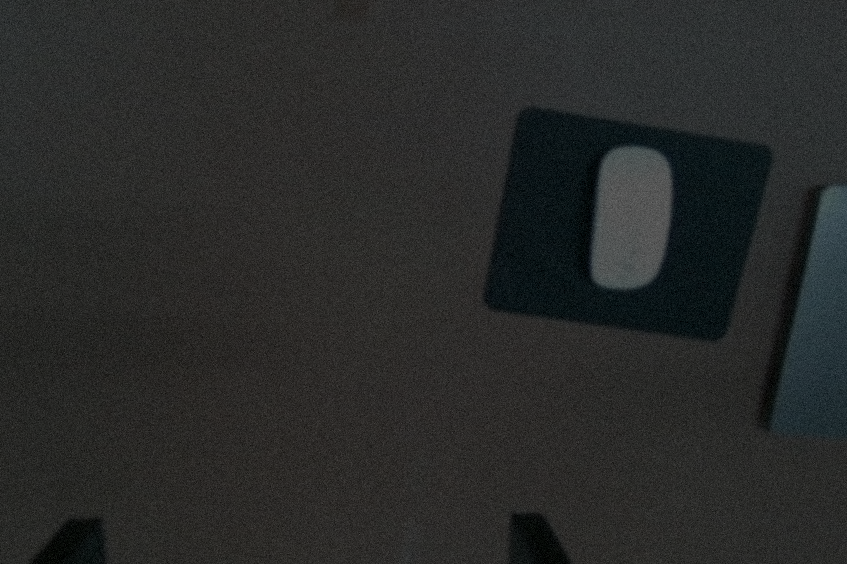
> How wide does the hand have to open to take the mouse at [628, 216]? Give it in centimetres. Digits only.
6
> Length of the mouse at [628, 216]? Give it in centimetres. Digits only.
11
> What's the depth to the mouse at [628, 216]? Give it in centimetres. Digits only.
52
